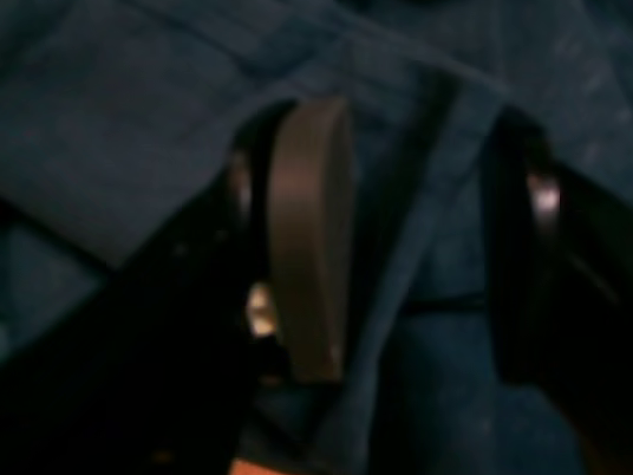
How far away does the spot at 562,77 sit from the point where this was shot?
That's 0.144m.
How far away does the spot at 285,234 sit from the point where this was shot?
That's 0.084m.
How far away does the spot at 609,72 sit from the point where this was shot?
That's 0.141m.
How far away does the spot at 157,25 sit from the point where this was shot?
That's 0.164m.
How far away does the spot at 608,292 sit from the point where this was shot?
That's 0.070m.
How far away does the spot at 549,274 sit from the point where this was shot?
That's 0.079m.
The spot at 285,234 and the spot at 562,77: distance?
Somewhere around 0.093m.
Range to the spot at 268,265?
The spot at 268,265 sits about 0.088m away.
